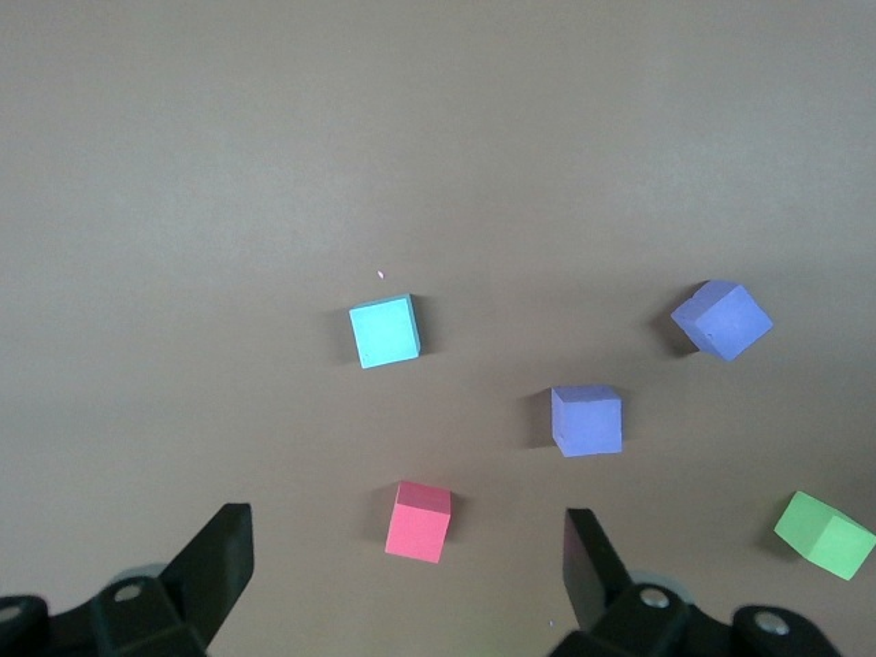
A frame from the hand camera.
To guard the pink block at (420, 512) against a sideways collision with the purple block at (585, 411), on which side of the pink block at (420, 512) should a bumper go, right or left?
A: left
B: right
B: right
Judged from the camera's view, is the sentence 'the purple block at (585, 411) is not on the gripper's right' true or false?
A: true
B: false
B: false
